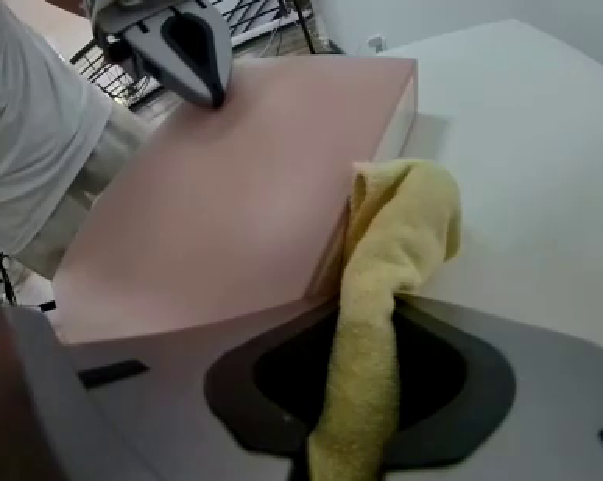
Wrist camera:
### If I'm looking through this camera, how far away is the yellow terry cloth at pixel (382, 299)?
Its depth is about 3.4 inches.

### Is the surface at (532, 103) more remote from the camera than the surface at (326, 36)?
No

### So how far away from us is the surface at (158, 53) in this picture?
Close to 6.1 inches.

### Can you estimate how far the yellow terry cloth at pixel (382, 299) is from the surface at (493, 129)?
Roughly 7.4 inches.

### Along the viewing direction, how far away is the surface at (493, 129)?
Maybe 5.8 inches.

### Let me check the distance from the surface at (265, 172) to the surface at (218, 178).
~1.4 inches

